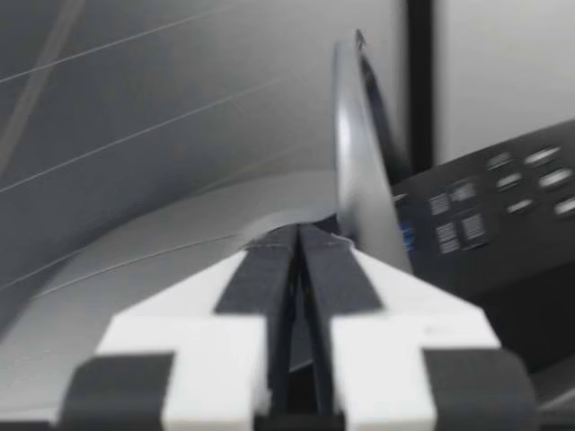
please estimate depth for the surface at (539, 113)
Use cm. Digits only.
46.4
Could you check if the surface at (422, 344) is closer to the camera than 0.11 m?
yep
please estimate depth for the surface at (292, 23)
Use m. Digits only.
0.319
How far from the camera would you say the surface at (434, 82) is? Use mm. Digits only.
391
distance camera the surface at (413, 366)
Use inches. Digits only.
2.3
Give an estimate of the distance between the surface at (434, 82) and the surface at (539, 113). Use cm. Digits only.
12.5
